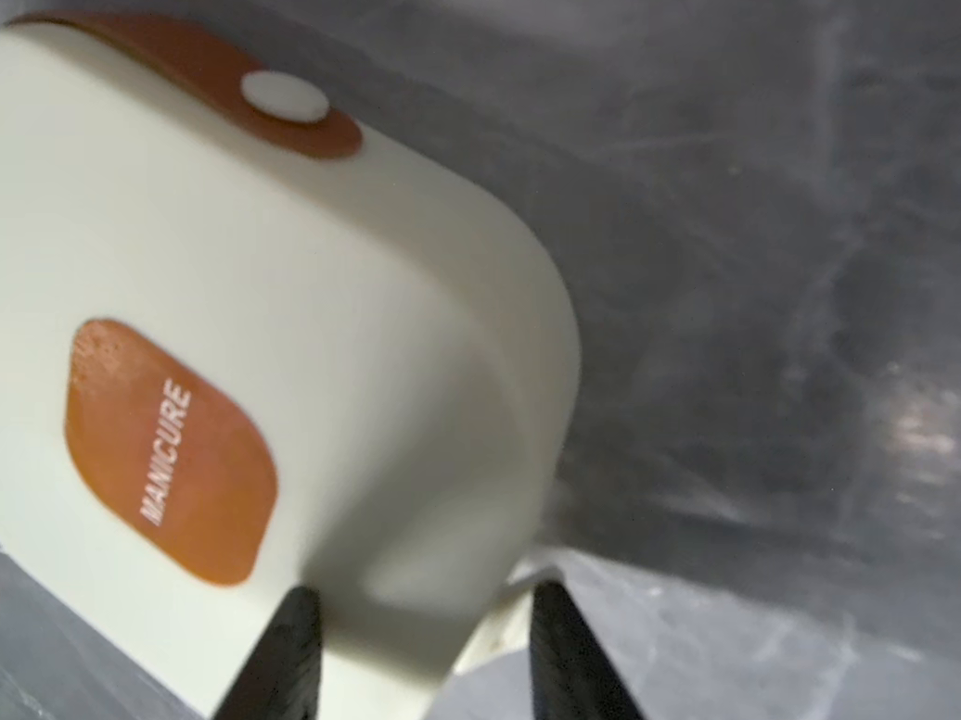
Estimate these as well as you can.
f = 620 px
### Quick check: fingertips to the cream nail clipper case at pixel column 224, row 318, along the approach axis, how far (mm)?
Looks like 6 mm.

### Sighting down the gripper, is the cream nail clipper case at pixel column 224, row 318 within 30 mm of that line? (Y/N)
N.

